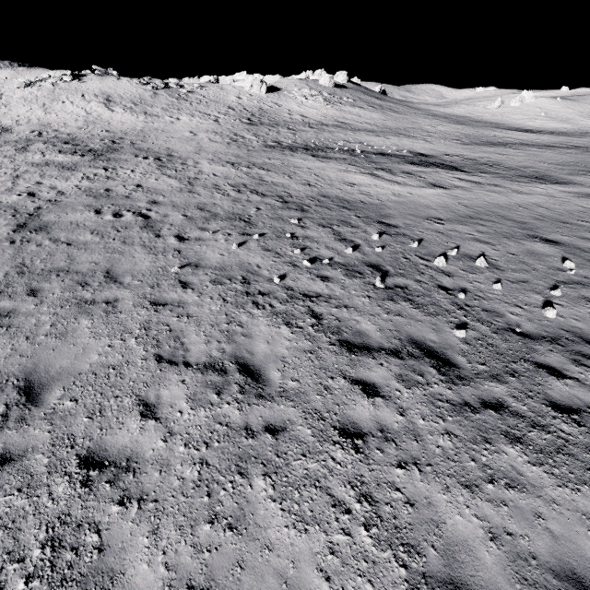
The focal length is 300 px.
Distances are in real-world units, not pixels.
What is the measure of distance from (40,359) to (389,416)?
7.20 metres

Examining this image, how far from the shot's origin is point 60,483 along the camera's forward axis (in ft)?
14.1

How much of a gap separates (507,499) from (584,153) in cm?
4235

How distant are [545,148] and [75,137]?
48349 mm

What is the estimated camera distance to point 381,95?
257 ft

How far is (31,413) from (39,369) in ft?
3.77

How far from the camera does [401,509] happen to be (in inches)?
163

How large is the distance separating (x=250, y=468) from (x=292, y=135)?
36.8 meters

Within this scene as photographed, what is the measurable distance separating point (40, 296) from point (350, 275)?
8.85 metres

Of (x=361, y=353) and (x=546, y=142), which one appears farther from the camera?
(x=546, y=142)

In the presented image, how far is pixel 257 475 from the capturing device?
446 cm

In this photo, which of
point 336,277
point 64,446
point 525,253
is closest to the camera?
point 64,446

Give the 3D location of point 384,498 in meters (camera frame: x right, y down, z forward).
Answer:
(1.29, 2.93, 4.25)

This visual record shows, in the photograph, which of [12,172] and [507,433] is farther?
[12,172]

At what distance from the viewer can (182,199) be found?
583 inches

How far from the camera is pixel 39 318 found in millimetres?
7293

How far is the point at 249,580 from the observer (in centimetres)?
350

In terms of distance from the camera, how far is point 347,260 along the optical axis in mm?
10211

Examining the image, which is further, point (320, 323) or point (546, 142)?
point (546, 142)

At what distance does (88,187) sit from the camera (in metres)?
15.9

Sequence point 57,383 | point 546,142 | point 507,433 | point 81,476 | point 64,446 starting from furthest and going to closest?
point 546,142 > point 57,383 > point 507,433 > point 64,446 > point 81,476

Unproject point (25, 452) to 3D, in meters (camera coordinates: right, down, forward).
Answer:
(-4.26, 2.48, 4.66)

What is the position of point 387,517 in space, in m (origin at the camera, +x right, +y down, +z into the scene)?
(1.27, 3.06, 4.05)
